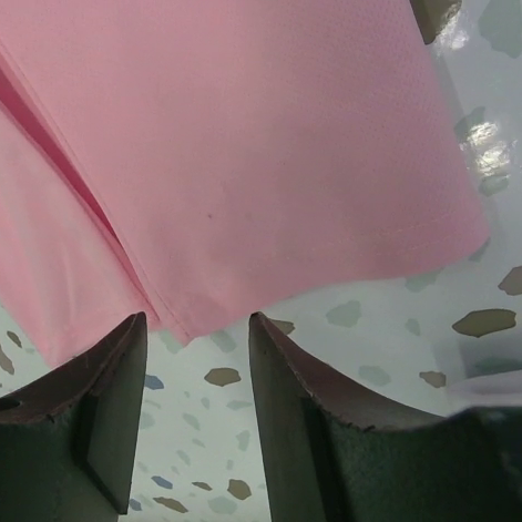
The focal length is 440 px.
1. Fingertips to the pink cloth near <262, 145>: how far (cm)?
6.7
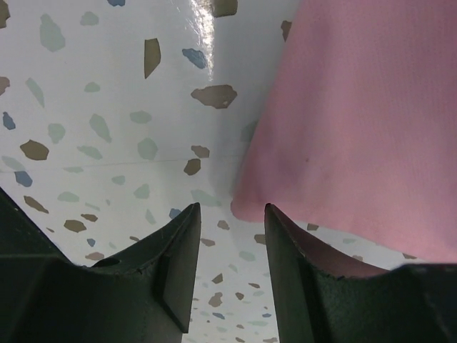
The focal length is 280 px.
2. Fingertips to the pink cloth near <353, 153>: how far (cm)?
6.8
